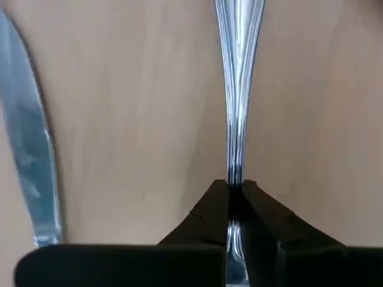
Is the knife at (19, 145) less than 20cm from the camera?
a. No b. Yes

b.

Can you tell how far pixel (126, 153) is from the camera?
a. 12.5cm b. 8.9cm

a.

At what distance from the camera does pixel (277, 128) appear?
a. 42.4cm b. 22.4cm c. 11.8cm d. 80.4cm

c.

Quick sanity check: pixel (31, 196) more than 26cm out from the camera?
a. No b. Yes

a.

Given 6cm, is pixel (56, 149) nearer the camera than that?
a. Yes b. No

b.

